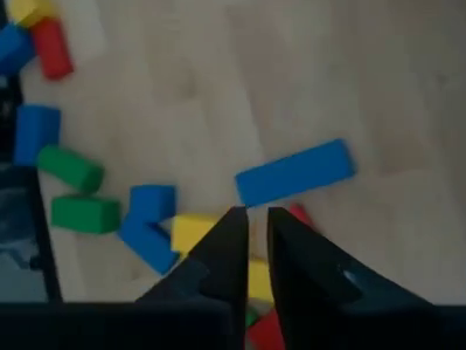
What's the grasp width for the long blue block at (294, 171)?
3.0 cm
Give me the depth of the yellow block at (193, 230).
31.3 cm
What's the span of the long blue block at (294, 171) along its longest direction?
9.3 cm
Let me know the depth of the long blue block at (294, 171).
29.6 cm
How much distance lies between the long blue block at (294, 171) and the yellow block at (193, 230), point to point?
9.6 cm
